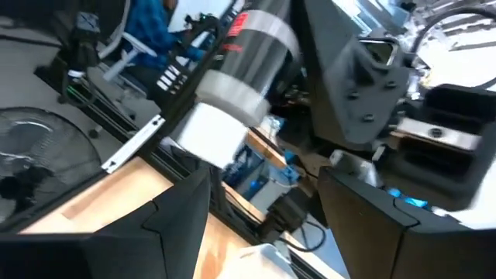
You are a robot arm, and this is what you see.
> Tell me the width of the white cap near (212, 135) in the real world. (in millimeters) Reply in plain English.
A grasp on the white cap near (212, 135) requires a jaw opening of about 25 mm.
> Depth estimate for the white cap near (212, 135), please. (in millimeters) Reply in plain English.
The white cap near (212, 135) appears at a camera distance of 107 mm.
